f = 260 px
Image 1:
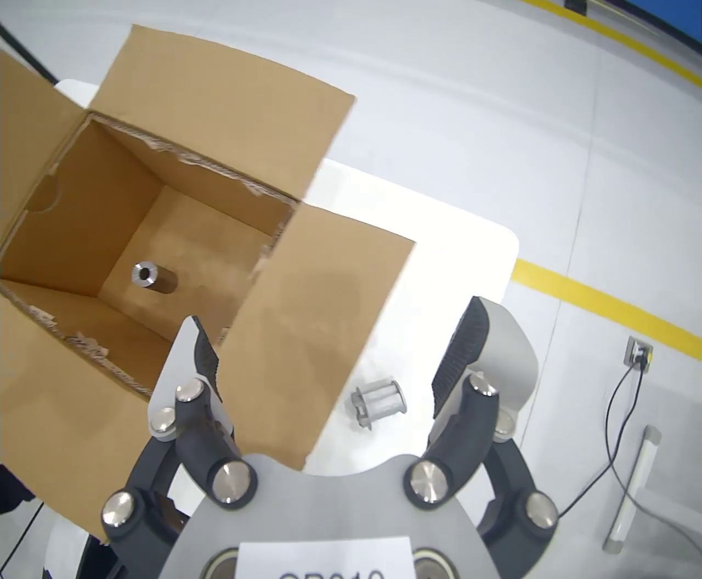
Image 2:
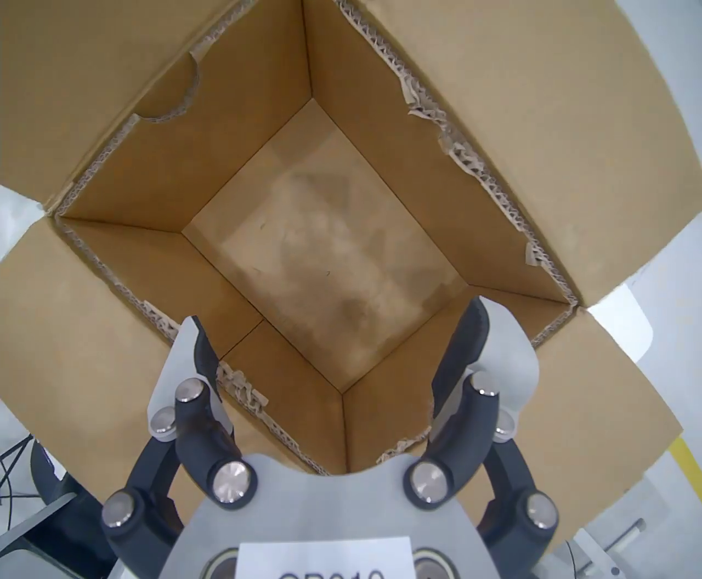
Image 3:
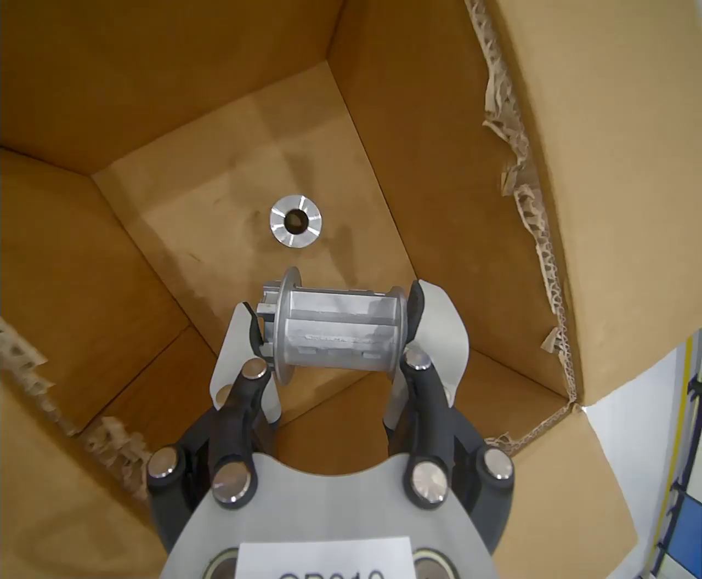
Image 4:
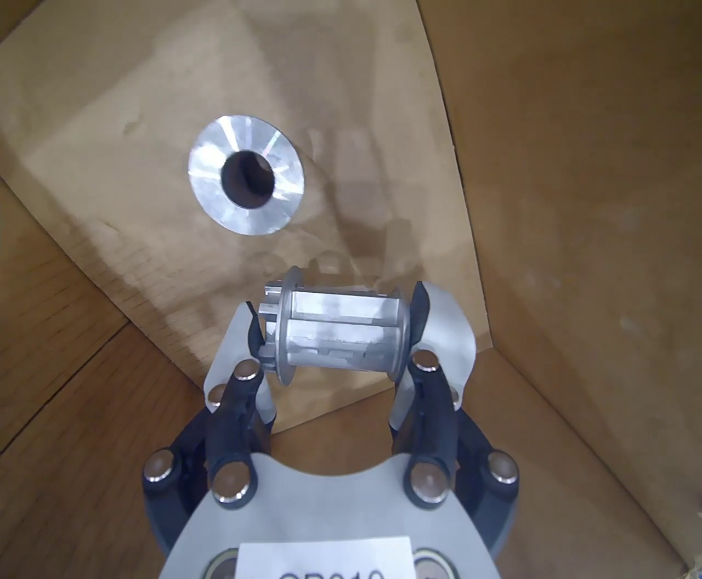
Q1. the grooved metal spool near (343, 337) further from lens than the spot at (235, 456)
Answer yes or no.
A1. yes

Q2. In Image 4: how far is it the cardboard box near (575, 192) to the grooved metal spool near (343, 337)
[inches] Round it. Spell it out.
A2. four inches

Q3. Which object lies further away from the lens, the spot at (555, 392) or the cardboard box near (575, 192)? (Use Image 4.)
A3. the spot at (555, 392)

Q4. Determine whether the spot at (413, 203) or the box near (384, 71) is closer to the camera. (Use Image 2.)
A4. the box near (384, 71)

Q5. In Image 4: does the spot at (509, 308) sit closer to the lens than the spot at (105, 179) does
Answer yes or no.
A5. no

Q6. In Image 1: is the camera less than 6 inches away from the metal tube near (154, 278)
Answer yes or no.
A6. no

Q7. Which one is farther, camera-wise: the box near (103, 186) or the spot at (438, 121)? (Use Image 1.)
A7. the spot at (438, 121)

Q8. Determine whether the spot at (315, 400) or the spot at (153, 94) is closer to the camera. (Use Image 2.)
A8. the spot at (153, 94)

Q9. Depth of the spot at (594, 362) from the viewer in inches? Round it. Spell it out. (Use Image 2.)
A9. seven inches

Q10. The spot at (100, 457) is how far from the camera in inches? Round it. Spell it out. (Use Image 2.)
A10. seven inches

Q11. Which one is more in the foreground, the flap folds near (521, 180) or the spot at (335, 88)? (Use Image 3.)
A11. the flap folds near (521, 180)

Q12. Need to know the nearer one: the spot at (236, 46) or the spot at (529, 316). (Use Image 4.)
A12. the spot at (236, 46)

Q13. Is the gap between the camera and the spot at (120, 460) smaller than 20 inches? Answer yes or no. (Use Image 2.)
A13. yes

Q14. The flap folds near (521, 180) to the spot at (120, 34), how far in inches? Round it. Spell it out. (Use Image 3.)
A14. eight inches

